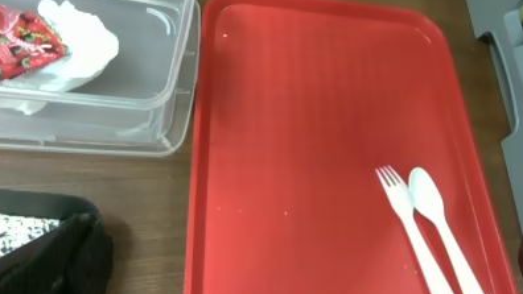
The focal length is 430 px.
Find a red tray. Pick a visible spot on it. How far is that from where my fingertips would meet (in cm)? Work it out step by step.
Where the fingertips would meet: pixel (310, 236), depth ≈ 9.5 cm
Red tray: pixel (332, 95), depth ≈ 46.5 cm
Forward = object depth − fingertip depth = 46.5 − 9.5 = 37.0 cm
Right of the fingertips ≈ 2.0 cm
Down from the fingertips ≈ -2.3 cm
Distance = √(forward² + right² + down²) = √(37.0² + 2.0² + (-2.3)²) = 37.1 cm
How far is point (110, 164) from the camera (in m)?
0.37
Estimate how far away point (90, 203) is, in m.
0.32
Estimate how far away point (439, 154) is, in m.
0.46
